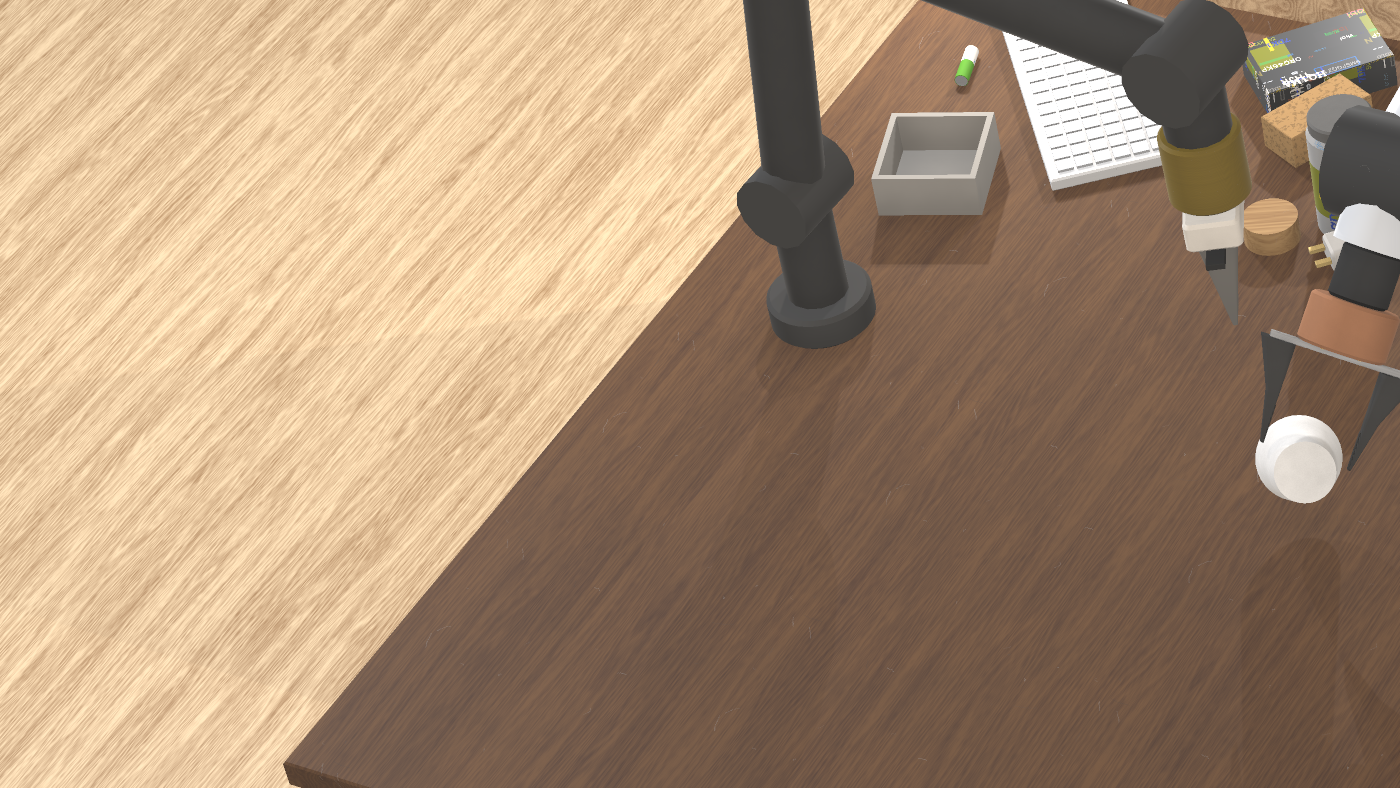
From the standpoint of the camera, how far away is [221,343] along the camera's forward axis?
19.751ft

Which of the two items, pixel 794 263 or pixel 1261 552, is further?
pixel 794 263

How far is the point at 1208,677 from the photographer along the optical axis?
4355 mm

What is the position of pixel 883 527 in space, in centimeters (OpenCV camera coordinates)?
(16.8, 12.2, 458.3)

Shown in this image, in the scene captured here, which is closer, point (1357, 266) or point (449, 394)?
point (1357, 266)

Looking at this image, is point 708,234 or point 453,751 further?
point 708,234

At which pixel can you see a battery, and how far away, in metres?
(966, 65), 5.071 metres

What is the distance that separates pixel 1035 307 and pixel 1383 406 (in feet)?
1.58

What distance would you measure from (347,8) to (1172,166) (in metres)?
2.34

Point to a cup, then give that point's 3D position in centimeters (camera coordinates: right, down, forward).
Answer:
[1299, 459], at (52.3, 5.7, 437.4)

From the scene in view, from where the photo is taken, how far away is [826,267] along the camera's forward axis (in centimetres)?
475.8

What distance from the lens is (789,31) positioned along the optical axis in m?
4.56

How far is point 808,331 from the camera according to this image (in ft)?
15.67

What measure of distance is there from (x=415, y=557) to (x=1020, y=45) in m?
1.02

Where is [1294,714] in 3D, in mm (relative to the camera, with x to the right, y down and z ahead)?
(510, 275, 4300)

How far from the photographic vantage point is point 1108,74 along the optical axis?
5.01m

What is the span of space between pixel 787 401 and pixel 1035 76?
0.50m

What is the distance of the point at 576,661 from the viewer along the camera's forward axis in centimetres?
452.3

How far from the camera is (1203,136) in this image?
4330 mm
